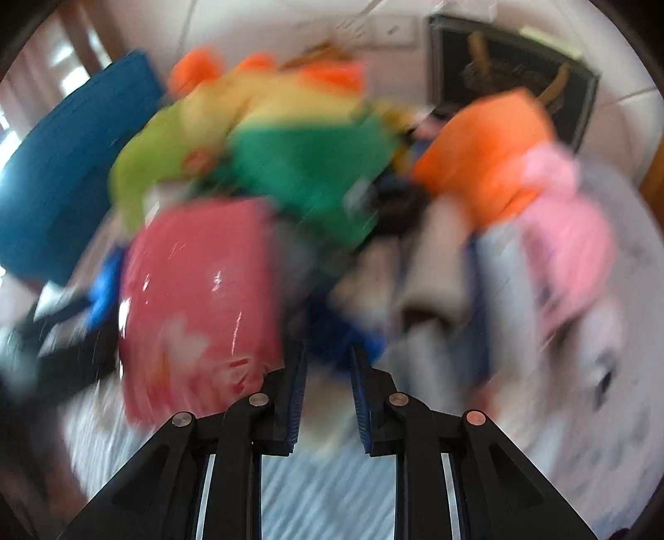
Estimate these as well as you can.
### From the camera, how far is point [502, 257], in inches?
about 4.7 inches

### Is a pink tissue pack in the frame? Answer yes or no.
yes

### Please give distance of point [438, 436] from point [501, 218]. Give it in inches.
about 5.4 inches

